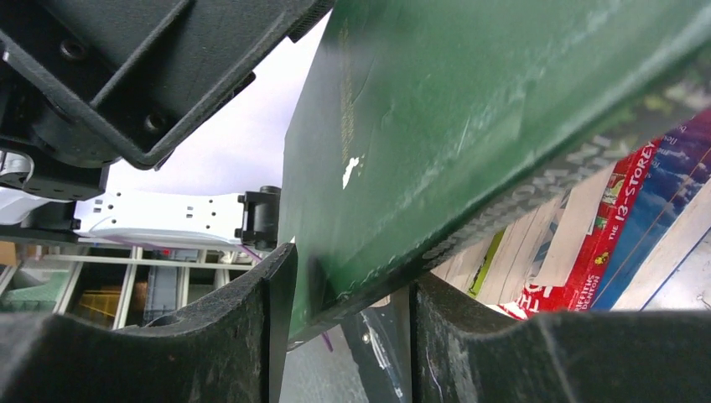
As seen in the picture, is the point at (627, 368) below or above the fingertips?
In the picture, the point at (627, 368) is below the fingertips.
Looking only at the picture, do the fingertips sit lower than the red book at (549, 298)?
No.
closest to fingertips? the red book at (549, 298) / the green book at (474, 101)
Of the two candidates, the red book at (549, 298) and the green book at (474, 101), the one nearest the TCP is the green book.
